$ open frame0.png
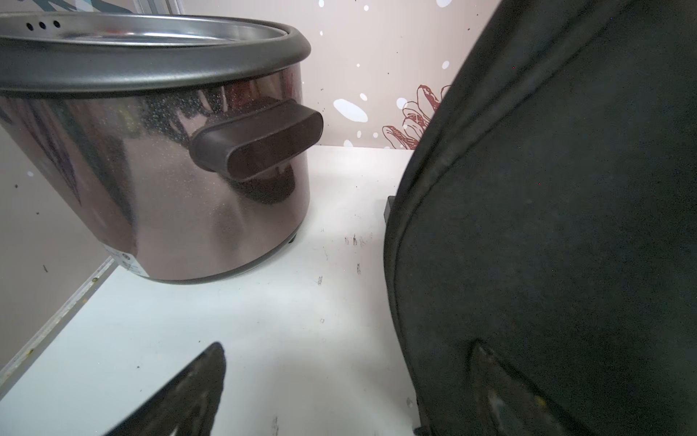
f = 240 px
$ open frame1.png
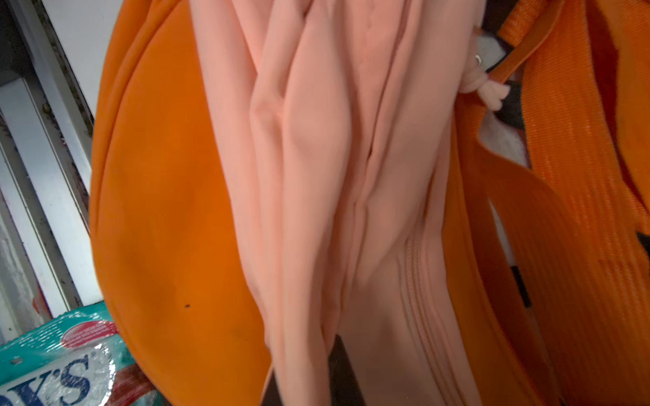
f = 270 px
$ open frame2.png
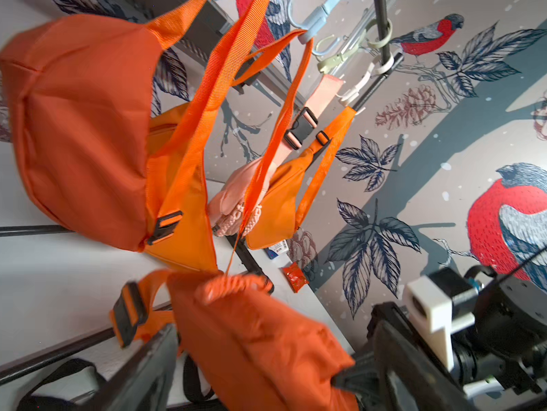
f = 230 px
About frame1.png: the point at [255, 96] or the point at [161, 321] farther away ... the point at [161, 321]
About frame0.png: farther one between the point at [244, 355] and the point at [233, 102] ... the point at [244, 355]
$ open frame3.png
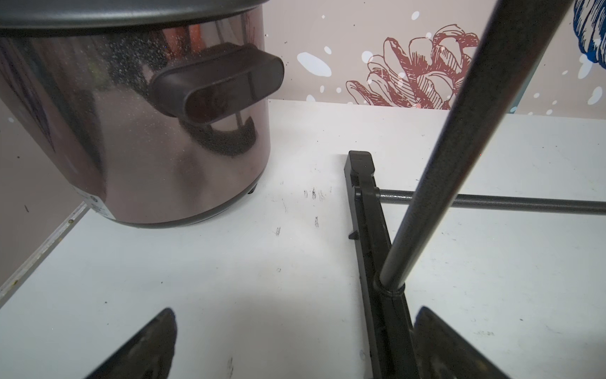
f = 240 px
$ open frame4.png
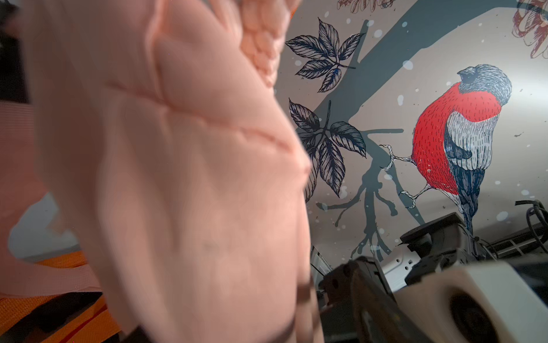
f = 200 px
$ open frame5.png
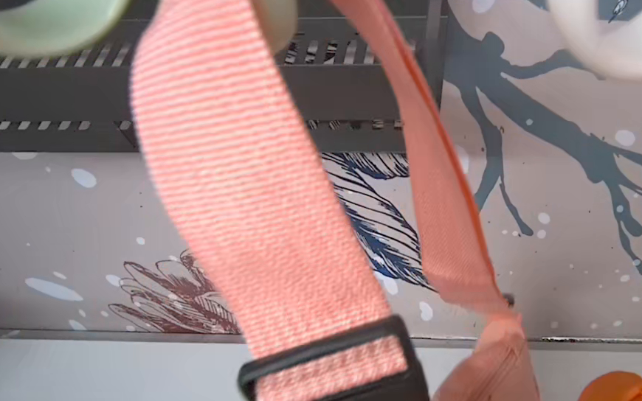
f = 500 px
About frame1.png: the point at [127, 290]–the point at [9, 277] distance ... 0.145m
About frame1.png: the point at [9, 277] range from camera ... 0.163m
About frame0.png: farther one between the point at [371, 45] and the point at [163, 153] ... the point at [371, 45]
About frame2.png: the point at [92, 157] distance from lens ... 0.222m
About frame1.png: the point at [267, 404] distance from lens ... 0.065m
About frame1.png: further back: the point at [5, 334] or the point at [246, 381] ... the point at [5, 334]
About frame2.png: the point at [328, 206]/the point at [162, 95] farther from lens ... the point at [328, 206]
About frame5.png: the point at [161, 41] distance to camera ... 0.096m
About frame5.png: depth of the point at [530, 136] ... 0.450m
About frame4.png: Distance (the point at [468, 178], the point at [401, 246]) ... 0.341m
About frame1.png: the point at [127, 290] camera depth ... 0.097m
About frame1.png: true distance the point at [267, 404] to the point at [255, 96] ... 0.074m
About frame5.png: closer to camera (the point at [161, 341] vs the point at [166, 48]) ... the point at [166, 48]
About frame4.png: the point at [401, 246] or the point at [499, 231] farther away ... the point at [499, 231]
